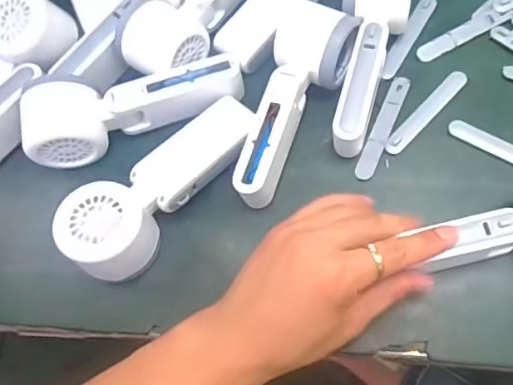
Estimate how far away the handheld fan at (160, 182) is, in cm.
37.7
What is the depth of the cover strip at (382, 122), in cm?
41.9
